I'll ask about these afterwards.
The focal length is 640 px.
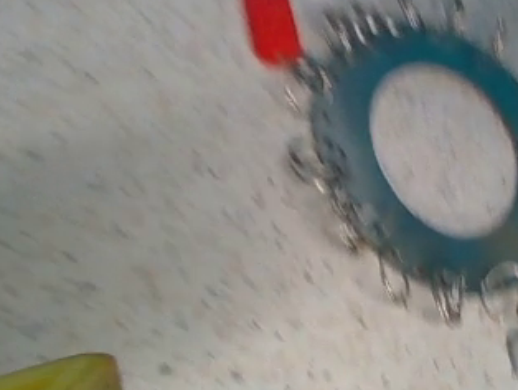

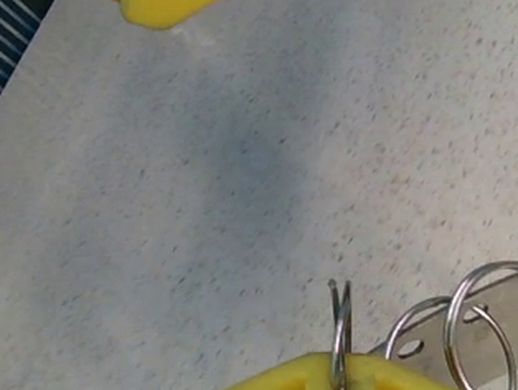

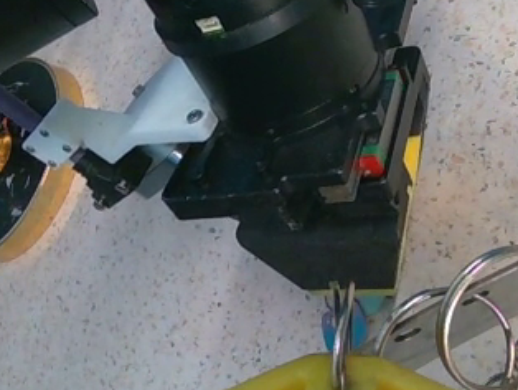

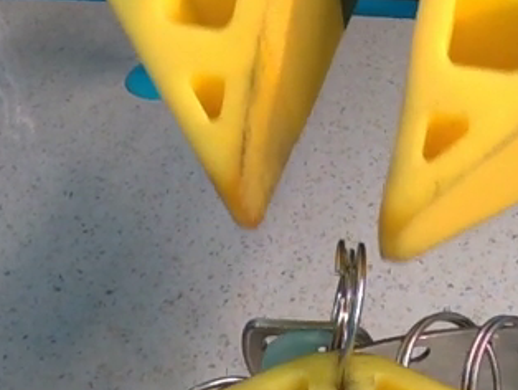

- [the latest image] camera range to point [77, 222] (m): 0.435
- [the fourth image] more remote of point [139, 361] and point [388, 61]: point [388, 61]
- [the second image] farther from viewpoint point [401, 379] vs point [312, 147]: point [312, 147]
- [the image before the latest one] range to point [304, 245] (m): 0.211
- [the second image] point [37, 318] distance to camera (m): 0.484
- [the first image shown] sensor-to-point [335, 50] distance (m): 0.293
